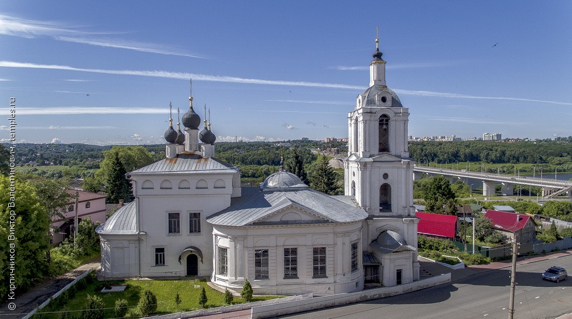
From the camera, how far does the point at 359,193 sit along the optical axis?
2636 cm

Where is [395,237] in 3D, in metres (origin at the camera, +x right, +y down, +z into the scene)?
(7.21, 5.14, 25.03)

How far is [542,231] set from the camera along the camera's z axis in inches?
1699

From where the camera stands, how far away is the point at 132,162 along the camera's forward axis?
200 feet

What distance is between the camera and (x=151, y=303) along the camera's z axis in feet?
63.5

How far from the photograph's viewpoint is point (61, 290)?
869 inches

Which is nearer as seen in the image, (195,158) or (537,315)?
(537,315)

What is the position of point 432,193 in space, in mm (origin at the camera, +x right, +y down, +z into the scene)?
(18054, 4127, 46906)

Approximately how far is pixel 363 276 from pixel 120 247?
53.1 feet

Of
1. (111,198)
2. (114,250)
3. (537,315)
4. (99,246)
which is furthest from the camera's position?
(111,198)

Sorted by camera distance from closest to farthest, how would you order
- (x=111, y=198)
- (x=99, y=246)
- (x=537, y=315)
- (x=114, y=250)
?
(x=537, y=315), (x=114, y=250), (x=99, y=246), (x=111, y=198)

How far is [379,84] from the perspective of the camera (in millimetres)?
26688

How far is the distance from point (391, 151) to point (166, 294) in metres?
17.0

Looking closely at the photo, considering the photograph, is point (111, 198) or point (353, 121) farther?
point (111, 198)

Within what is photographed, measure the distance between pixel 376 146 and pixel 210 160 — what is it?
1148 centimetres

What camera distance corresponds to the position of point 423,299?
2316cm

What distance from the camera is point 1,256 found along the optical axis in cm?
1958

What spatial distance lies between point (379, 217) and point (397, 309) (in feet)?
20.7

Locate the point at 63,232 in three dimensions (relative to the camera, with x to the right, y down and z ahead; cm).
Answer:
(-2065, 679, 3534)

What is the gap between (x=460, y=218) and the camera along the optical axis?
150 feet

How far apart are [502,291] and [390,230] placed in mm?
7879

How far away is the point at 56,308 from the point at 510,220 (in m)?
41.8

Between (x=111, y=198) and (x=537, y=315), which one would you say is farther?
(x=111, y=198)
